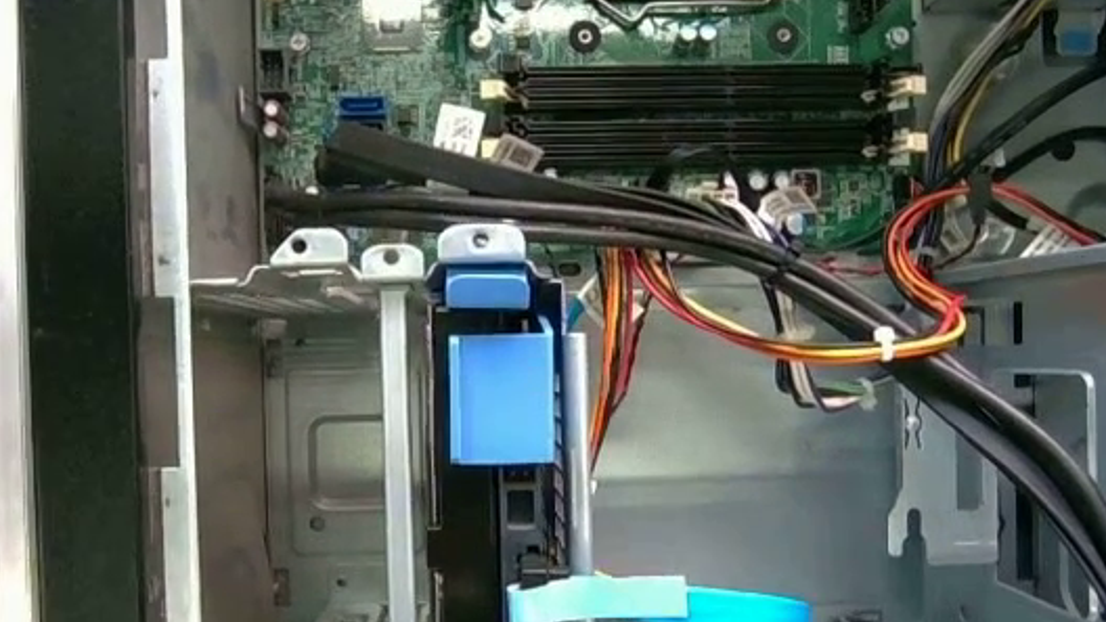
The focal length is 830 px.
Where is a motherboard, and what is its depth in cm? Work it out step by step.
Position in the image: (616, 17)
Edges: (260, 52), (910, 52)
Apparent size = 910 - 260 = 650 px
Physical size ≈ 24.1 cm
Depth = focal length · physical size / apparent size = 830 · 24.1 / 650 = 30.8 cm
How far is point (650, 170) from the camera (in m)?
0.298
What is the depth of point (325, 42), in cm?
30.2
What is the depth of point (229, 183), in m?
0.260
